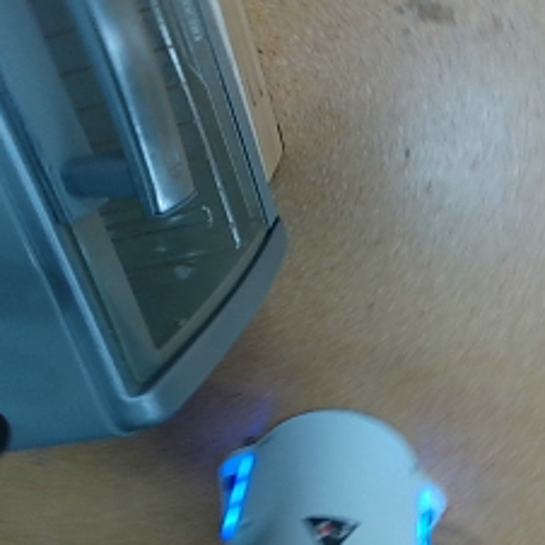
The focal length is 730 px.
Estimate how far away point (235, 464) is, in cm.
60.8
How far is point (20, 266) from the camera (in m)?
0.271
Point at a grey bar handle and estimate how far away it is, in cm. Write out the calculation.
Location: (102, 1)
Endpoints: (106, 97), (160, 77)
Apparent span = √((160 - 106)² + (97 - 77)²) = 58 px
Real span ≈ 1.9 cm
Depth = focal length × real span / apparent span = 730 × 1.9 / 58 = 23.9 cm
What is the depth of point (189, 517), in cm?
65.3
